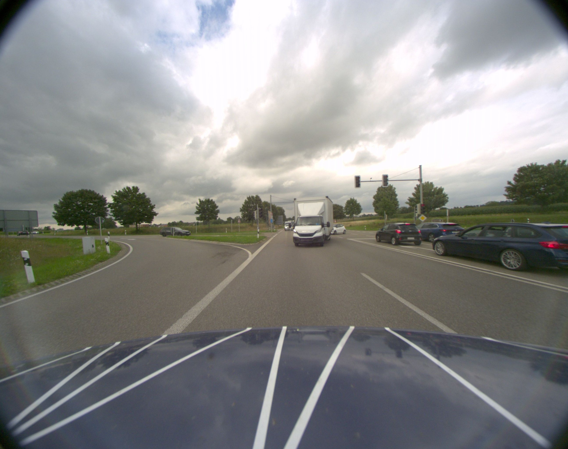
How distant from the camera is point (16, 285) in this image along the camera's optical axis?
6.68 metres

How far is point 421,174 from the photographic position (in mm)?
21348

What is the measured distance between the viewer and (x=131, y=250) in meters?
14.5

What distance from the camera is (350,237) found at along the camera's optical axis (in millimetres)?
22124

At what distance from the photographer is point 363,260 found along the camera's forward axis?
346 inches

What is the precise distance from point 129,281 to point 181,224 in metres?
49.1

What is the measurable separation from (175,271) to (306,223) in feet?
32.9

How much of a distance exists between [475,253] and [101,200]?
236 ft

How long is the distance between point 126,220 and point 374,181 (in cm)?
4947

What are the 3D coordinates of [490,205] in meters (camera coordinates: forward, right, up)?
(53.91, 55.66, 5.60)

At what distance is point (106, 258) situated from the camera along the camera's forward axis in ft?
35.8

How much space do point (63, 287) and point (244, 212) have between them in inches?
2287

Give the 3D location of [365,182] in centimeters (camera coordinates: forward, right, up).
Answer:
(2170, 875, 481)

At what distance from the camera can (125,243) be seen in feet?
66.6

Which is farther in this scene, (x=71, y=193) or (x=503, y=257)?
(x=71, y=193)

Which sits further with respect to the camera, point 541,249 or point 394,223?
point 394,223

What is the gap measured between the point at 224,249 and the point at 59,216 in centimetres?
5917

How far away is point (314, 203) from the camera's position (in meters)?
15.6

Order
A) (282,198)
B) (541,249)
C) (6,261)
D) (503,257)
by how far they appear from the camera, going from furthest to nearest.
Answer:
(282,198), (6,261), (503,257), (541,249)

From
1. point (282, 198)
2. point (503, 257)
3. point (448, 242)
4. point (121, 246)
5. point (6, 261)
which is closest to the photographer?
point (503, 257)

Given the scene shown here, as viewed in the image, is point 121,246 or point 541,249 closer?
point 541,249

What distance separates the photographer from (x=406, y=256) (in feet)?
30.6

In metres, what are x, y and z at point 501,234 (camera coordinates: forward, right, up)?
(6.73, 7.32, -0.25)
